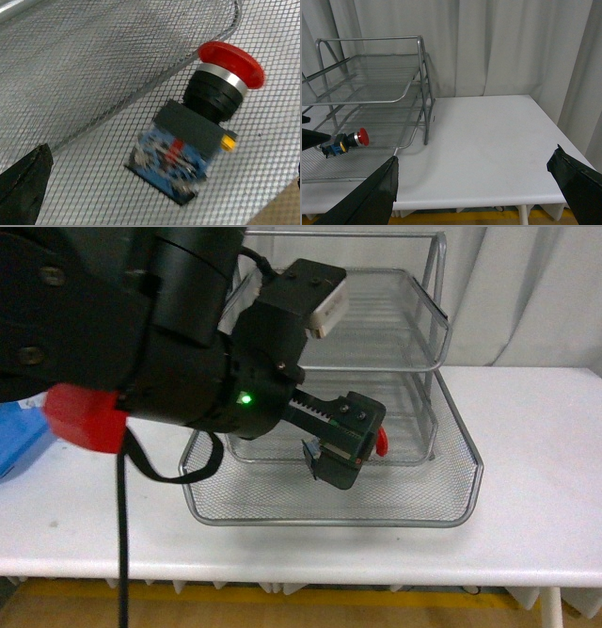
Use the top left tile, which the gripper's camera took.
By how much should the gripper move forward to bring its tips level with the button located at (197, 120) in centimeters? Number only.
=> 2.7
teleop check: sideways distance from claw to the button located at (197, 120) in centimeters? Number only. Positive means right.
=> 1.5
